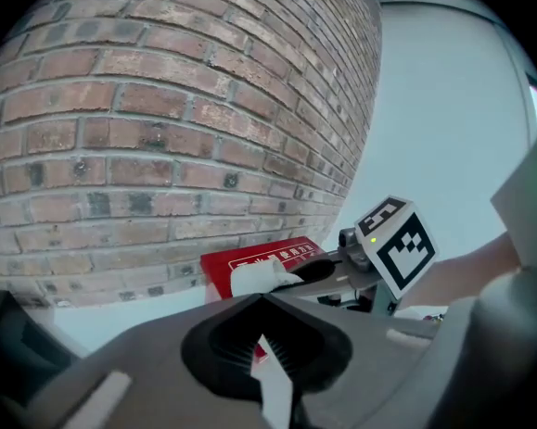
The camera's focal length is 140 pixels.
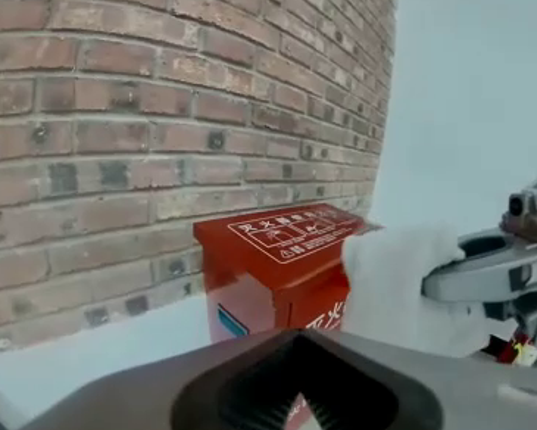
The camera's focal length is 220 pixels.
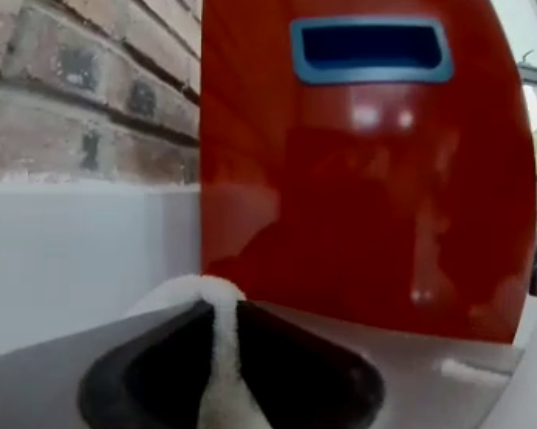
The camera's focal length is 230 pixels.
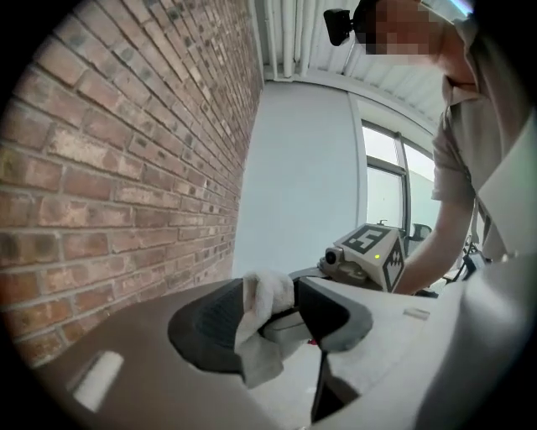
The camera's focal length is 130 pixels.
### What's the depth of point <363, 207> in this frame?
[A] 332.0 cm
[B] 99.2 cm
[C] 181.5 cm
B

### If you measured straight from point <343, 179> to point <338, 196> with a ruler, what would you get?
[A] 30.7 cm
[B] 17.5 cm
B

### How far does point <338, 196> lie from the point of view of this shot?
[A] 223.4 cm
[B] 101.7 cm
B

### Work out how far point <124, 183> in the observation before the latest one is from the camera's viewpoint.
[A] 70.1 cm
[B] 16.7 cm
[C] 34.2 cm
B

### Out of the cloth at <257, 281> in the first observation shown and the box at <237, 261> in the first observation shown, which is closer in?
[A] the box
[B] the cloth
B

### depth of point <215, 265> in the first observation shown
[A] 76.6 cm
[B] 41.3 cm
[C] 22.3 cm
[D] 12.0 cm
C

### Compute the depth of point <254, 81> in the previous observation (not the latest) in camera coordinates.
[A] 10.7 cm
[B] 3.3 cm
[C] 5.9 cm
A

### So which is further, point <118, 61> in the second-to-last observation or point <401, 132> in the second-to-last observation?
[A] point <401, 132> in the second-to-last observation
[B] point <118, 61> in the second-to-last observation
B

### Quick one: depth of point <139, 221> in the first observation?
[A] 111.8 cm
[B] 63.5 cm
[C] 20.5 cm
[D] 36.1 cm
C

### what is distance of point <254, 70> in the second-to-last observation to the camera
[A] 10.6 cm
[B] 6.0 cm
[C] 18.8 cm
A

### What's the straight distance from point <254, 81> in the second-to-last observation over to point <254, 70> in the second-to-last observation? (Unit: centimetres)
0.6 cm

